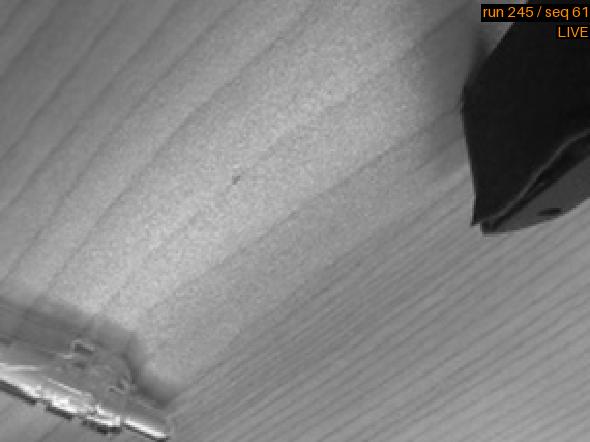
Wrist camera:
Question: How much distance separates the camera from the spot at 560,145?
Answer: 2.6 inches.

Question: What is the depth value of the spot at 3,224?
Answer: 3.9 inches.

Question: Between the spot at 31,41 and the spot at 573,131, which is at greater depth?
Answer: The spot at 31,41.

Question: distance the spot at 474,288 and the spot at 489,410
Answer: 1.3 inches.

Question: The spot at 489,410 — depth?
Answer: 5.0 inches.

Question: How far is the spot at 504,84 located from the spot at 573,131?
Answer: 0.6 inches.

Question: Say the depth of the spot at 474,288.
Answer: 4.5 inches.

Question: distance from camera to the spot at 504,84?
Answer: 3.0 inches.

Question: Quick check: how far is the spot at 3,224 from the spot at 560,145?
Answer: 3.6 inches.

